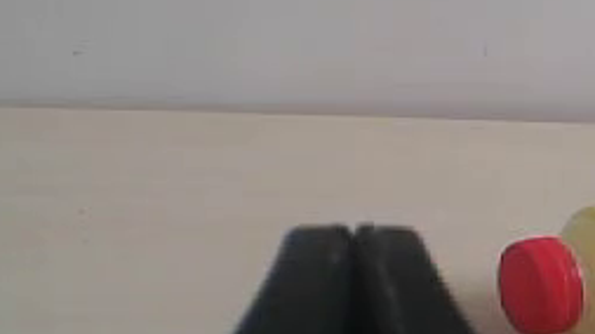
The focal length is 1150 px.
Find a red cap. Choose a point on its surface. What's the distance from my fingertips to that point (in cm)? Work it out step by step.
Where the fingertips would meet: at (366, 312), depth ≈ 12.0 cm
Red cap: at (539, 285), depth ≈ 49.1 cm
Forward = object depth − fingertip depth = 49.1 − 12.0 = 37.1 cm
Right of the fingertips ≈ 7.8 cm
Down from the fingertips ≈ 8.7 cm
Straight-line distance = √(forward² + right² + down²) = √(37.1² + 7.8² + 8.7²) = 38.9 cm
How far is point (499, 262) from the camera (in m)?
0.52
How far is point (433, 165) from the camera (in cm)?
67.0
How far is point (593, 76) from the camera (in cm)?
75.6
